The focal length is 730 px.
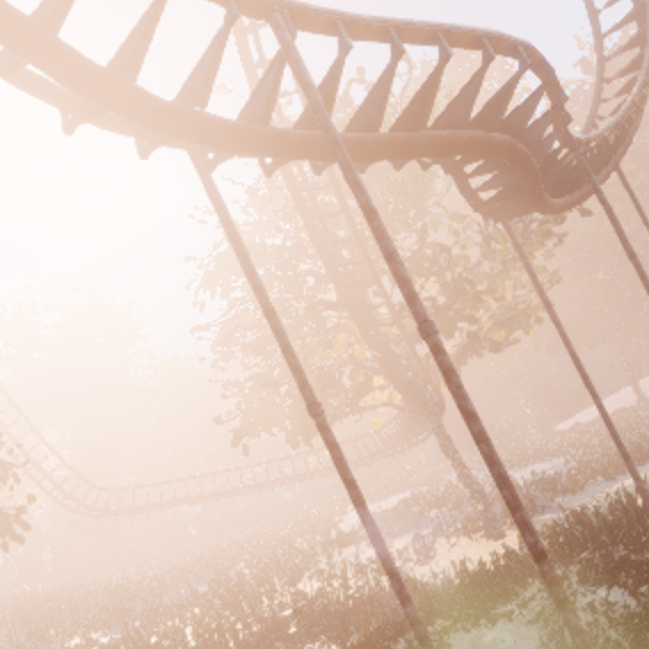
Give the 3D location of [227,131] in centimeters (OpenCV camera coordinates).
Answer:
(-111, -209, 895)

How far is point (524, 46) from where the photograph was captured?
12.1 m

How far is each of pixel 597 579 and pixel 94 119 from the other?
1382 cm

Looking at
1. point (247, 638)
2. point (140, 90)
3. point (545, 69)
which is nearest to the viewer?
point (140, 90)

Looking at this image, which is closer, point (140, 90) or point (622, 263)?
point (140, 90)

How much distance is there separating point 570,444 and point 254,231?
31990 mm

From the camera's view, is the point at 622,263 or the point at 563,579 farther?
the point at 622,263

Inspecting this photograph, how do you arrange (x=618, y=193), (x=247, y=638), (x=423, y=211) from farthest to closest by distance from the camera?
1. (x=618, y=193)
2. (x=423, y=211)
3. (x=247, y=638)

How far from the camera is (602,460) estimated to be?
40616 millimetres

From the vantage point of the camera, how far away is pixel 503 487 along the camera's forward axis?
7.30m

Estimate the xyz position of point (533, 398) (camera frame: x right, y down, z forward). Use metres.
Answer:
(22.12, 8.34, 77.21)

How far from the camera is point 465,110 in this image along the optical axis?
37.5ft

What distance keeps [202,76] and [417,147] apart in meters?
3.41

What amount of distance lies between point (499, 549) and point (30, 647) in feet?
68.5

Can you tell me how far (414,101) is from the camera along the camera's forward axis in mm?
10956

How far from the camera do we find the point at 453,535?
3258cm

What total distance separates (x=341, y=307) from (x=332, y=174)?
5.42 m

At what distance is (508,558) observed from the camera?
18452 millimetres

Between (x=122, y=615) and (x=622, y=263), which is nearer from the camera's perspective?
(x=122, y=615)

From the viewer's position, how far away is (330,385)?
28070mm

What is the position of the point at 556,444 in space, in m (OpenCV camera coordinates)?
(17.10, 9.11, 53.13)

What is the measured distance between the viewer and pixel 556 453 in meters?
53.4

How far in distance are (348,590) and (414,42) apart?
68.5ft
